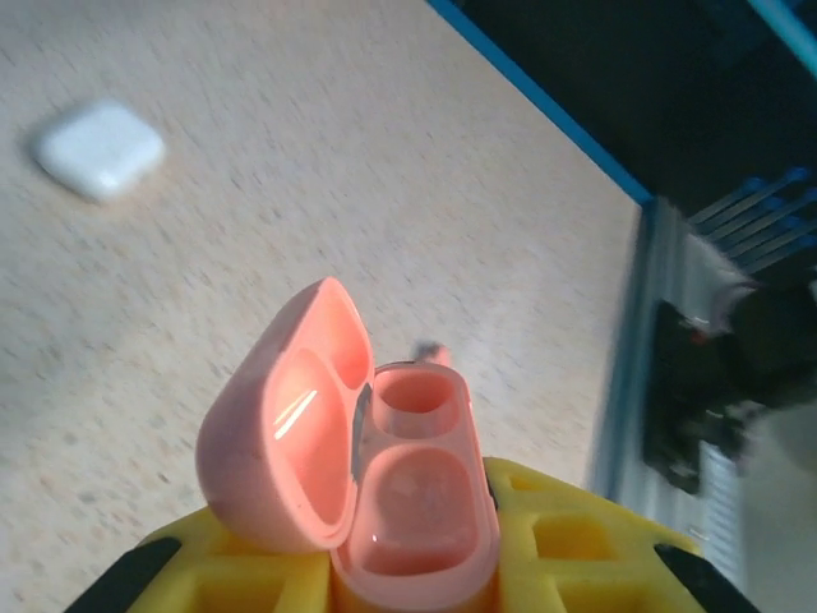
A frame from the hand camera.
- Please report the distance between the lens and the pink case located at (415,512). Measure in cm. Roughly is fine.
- 7 cm
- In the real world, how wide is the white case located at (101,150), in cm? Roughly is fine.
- 6 cm
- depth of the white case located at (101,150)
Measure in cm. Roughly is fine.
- 26 cm
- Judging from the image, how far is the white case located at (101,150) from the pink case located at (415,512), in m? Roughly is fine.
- 0.27 m
